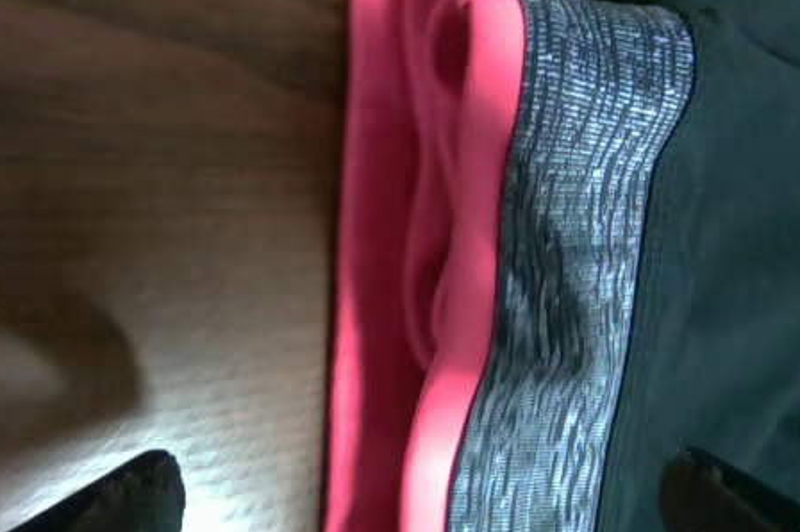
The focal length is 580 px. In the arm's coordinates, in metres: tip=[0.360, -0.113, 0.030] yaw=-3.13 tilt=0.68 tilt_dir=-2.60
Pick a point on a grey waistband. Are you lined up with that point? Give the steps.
Grey waistband: at (608, 68)
Going straight down, the gripper lands at: (311, 403)
Gap right in the image ~ 0.036 m
Gap up in the image ~ 0.070 m
Image right, in the arm's axes = (cos(yaw), sin(yaw)) = (cos(-3.13), sin(-3.13)) = (-1.000, -0.012)
Image up, in the arm's axes = (-sin(yaw), cos(yaw)) = (0.012, -1.000)
Move = gap right * image right + gap up * image up = 0.036 * (-1.000, -0.012) + 0.070 * (0.012, -1.000) = (-0.035, -0.070) m
Target = tip + move = (0.360, -0.113) + (-0.035, -0.070) = (0.325, -0.183) m
Length of the move = sqrt((-0.035)**2 + (-0.070)**2) = 0.078 m
Lined up (within 0.02 m)? 0.078 >= 0.02, so no
